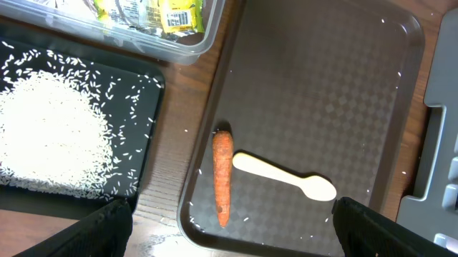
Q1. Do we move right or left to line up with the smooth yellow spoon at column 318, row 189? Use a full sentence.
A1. The smooth yellow spoon at column 318, row 189 is positioned to the gripper's right.

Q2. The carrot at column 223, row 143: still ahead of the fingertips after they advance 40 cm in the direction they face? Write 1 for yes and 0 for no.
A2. 0

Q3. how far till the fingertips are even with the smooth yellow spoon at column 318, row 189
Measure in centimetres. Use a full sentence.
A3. The smooth yellow spoon at column 318, row 189 lies ahead of the gripper tips, along the gripper axis, by 19.6 cm.

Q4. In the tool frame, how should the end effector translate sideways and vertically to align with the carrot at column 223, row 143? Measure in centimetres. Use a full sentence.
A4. In the tool frame, pointing the fingers straight at the carrot at column 223, row 143 calls for a shift of 0.8 cm to the left and 7.2 cm down.

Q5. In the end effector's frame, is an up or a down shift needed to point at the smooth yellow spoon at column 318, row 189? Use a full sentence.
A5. In the end effector's frame, pointing straight at the smooth yellow spoon at column 318, row 189 requires the gripper to move down.

